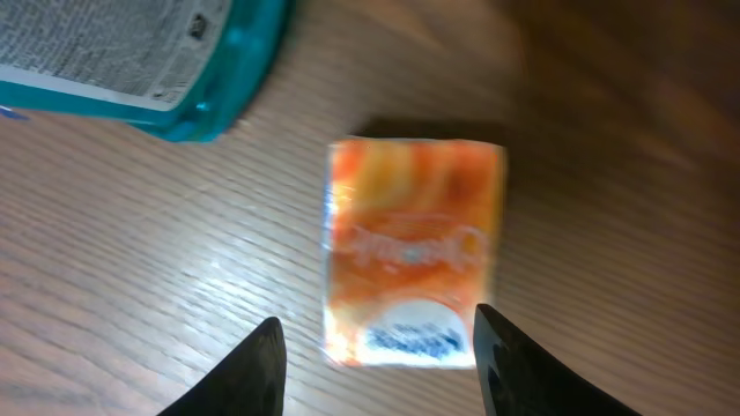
Distance of the spot at (335, 201) from the lens?
A: 11 centimetres
B: 5 centimetres

A

How much is the distance from the spot at (185, 255) to the spot at (335, 201)?
A: 5 centimetres
B: 11 centimetres
C: 7 centimetres
D: 3 centimetres

C

depth from camera for the spot at (689, 136)
A: 7 centimetres
B: 2 centimetres
C: 4 centimetres
D: 14 centimetres

D

How far does the camera sit from the spot at (491, 155)?
A: 11 centimetres
B: 17 centimetres

A

